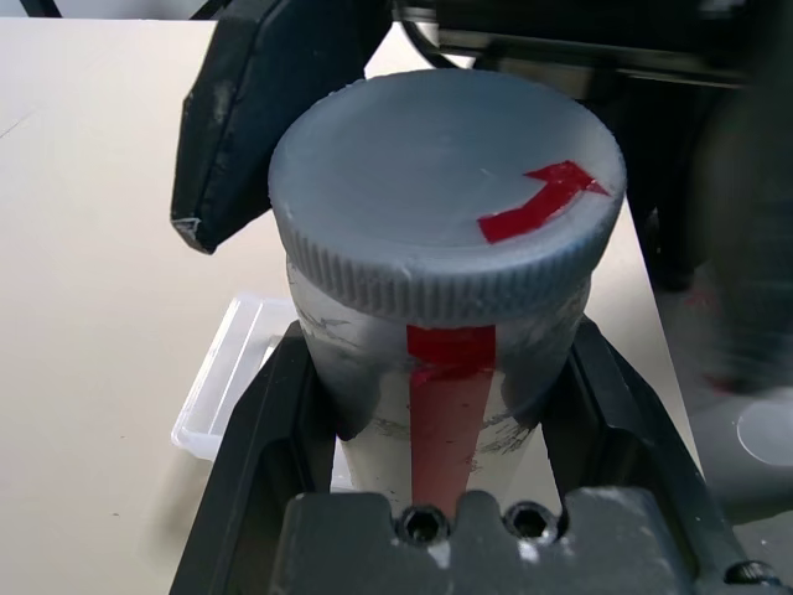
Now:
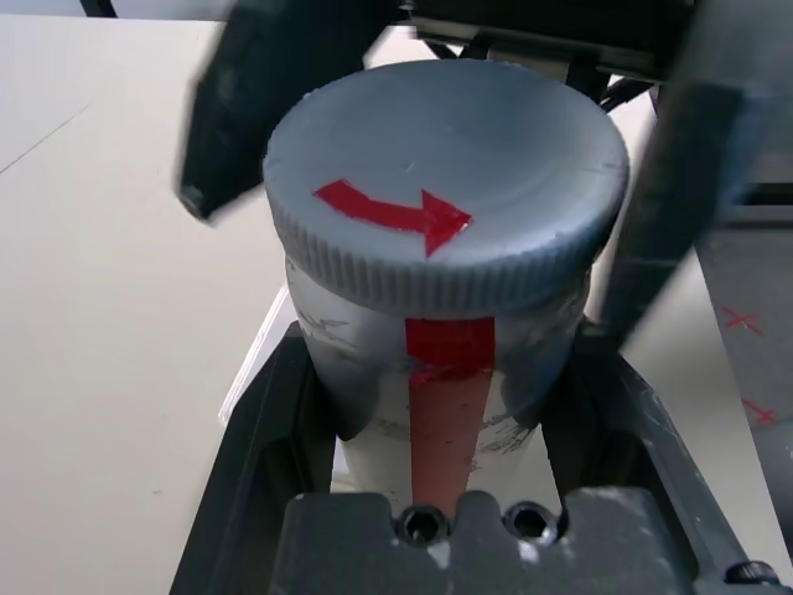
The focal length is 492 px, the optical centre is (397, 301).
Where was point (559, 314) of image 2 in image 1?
on the gripper
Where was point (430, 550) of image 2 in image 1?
on the gripper
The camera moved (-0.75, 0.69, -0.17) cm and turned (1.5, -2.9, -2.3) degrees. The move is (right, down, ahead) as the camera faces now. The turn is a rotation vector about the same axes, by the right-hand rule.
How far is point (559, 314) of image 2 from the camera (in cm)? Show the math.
Same point in image 1: it moves with the camera, so can't triangulate
Estimated depth: about 7.2 cm
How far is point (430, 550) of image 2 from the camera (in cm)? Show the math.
Same point in image 1: it moves with the camera, so can't triangulate
Estimated depth: about 5.8 cm
